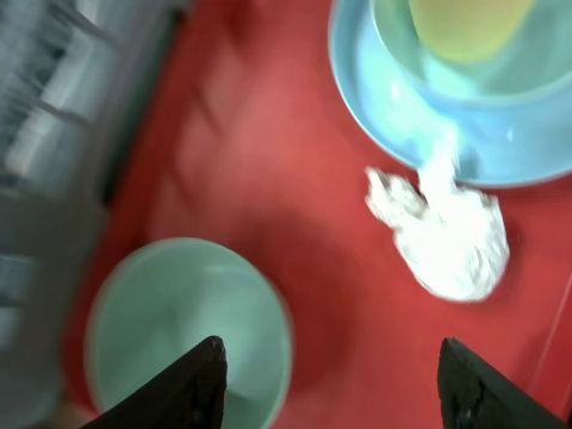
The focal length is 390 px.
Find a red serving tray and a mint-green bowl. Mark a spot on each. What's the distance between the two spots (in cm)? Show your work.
Red serving tray: at (246, 179), depth ~ 26.0 cm
Mint-green bowl: at (185, 292), depth ~ 24.5 cm
Offset across the image ~ 8.1 cm
Depth offset = 26.0 - 24.5 = 1.5 cm
Distance = sqrt(offset across the image**2 + depth offset**2) = sqrt(8.1**2 + 1.5**2) = 8.2 cm
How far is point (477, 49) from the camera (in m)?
0.204
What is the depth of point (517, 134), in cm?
22.0
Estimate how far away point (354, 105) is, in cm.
23.3
